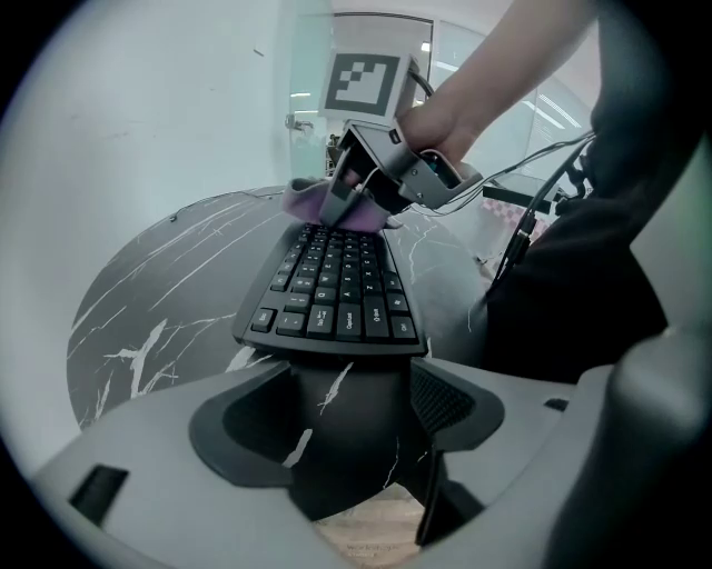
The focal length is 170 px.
Along the camera's viewing axis, the spot at pixel (415, 195) is 14.6 cm out.
The z-distance from the camera to the spot at pixel (268, 308) is 11.4 cm.
The distance from the camera to the spot at pixel (257, 196) is 45.0 cm.
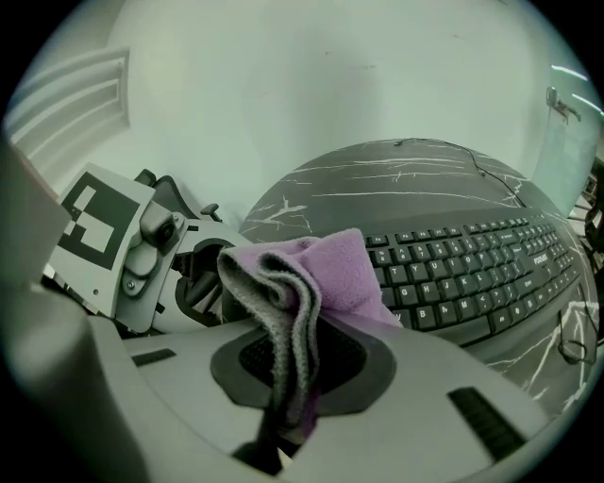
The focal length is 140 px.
Along the camera's viewing axis, the spot at pixel (255, 219) is 29.1 cm out.
The z-distance from the camera to the spot at pixel (318, 282) is 8.7 cm.
The distance from the camera to the spot at pixel (408, 145) is 35.9 cm.
